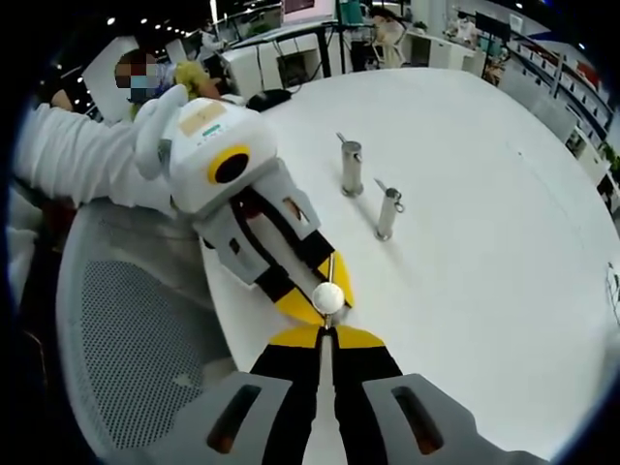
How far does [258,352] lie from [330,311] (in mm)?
101

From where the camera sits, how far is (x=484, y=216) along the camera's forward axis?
0.19 m

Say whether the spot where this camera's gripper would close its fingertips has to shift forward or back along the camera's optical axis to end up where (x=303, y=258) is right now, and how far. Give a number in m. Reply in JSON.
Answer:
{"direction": "forward", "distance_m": 0.026}

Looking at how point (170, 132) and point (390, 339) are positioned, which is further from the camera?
point (390, 339)

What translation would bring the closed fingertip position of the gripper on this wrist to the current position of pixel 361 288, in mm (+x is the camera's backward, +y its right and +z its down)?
(-54, 34, -15)

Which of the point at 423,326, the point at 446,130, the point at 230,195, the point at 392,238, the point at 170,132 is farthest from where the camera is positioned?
the point at 446,130

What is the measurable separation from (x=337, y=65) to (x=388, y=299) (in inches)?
83.63

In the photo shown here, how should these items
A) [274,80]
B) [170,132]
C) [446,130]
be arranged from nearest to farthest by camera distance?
[170,132] < [446,130] < [274,80]

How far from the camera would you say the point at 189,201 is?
9.5 cm

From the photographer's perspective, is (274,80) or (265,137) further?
(274,80)

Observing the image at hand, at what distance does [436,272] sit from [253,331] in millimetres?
184

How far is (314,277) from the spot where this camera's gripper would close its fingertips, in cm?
6.8

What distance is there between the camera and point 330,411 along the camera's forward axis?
12.7 cm

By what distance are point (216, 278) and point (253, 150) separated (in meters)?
0.16

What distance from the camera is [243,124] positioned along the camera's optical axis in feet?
0.27

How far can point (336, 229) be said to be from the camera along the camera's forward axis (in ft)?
0.70

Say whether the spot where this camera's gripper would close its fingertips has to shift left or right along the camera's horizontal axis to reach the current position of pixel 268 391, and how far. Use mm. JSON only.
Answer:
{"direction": "left", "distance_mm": 19}

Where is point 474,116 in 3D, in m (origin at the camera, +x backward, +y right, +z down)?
(-0.312, 0.359, -0.278)

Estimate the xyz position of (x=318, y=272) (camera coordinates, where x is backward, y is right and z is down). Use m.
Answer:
(-0.151, -0.001, 0.027)

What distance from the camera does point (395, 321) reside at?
16.0 centimetres

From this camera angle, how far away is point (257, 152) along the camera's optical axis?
4.06 inches

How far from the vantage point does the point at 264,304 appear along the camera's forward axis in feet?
0.60

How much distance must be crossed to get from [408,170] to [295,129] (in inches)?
7.81

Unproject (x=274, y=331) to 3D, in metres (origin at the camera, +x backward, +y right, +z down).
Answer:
(-0.168, -0.040, 0.086)

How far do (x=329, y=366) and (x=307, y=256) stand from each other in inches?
3.82

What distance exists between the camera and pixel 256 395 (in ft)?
0.17

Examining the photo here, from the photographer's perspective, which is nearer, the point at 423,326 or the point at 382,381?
the point at 382,381
